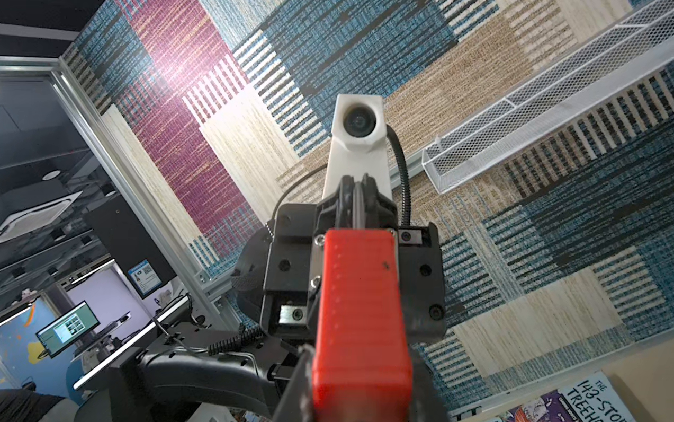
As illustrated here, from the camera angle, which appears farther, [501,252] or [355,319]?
[501,252]

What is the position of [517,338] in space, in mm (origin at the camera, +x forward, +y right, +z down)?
(641, 321, 209)

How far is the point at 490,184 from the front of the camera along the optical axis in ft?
1.876

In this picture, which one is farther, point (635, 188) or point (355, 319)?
point (635, 188)

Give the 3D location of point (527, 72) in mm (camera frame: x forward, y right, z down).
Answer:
(501, 286, -194)

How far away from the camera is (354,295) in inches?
3.58

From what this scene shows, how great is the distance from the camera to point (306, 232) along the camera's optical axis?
0.212 m

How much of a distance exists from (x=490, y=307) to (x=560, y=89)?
1.196ft

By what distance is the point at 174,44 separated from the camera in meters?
0.645

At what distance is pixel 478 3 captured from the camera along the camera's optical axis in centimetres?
48.8

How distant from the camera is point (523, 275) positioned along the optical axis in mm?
602

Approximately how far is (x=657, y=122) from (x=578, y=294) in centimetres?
27.6

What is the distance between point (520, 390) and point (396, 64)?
0.576 metres

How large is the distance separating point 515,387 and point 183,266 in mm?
677

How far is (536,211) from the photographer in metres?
0.564

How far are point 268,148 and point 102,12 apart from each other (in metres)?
0.399

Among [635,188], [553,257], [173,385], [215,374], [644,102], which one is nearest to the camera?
[215,374]

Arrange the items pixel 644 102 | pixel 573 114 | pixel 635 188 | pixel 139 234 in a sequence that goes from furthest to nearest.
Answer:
pixel 139 234
pixel 635 188
pixel 644 102
pixel 573 114

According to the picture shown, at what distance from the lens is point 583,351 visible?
0.610 meters

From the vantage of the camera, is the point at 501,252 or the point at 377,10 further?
the point at 501,252

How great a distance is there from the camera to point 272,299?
0.213 m

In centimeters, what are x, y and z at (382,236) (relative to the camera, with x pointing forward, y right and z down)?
(10.4, 1.3, 0.6)

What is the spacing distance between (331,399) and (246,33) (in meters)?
0.633
